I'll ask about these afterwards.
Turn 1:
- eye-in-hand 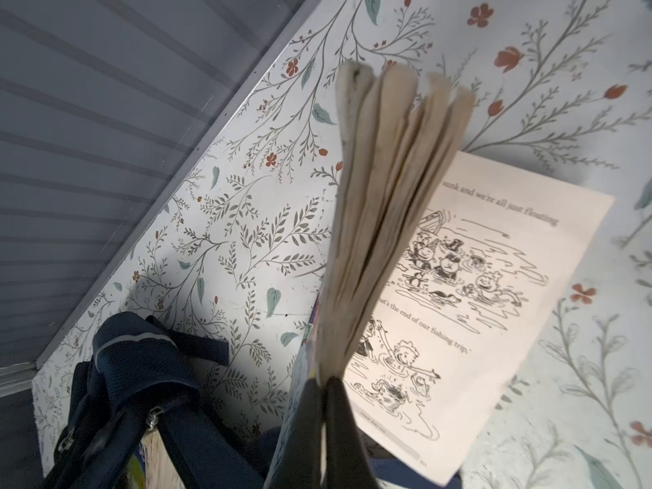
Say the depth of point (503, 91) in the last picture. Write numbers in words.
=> eight inches
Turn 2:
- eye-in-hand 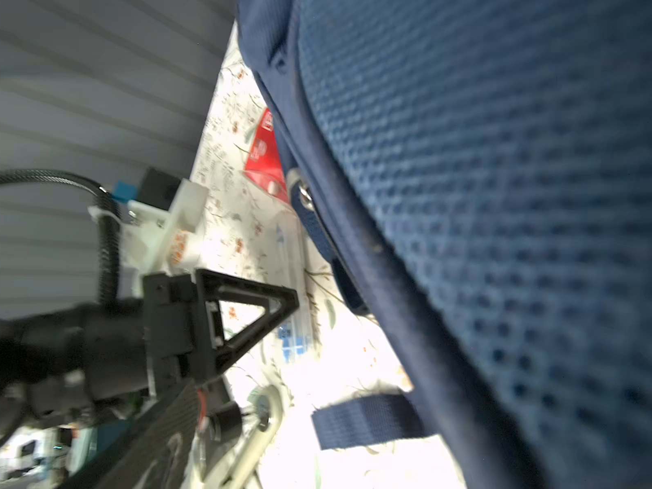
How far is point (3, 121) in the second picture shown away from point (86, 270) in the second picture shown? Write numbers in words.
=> ten inches
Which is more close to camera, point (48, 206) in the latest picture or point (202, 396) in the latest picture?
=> point (202, 396) in the latest picture
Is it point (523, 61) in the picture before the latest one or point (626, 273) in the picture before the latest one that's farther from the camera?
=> point (523, 61) in the picture before the latest one
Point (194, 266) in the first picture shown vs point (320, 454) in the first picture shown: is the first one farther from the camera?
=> yes
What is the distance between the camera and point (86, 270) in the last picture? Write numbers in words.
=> twenty-one inches
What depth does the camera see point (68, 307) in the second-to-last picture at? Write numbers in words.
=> twenty-two inches
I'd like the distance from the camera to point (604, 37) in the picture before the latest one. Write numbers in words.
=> seven inches
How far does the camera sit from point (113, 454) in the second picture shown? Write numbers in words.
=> two inches
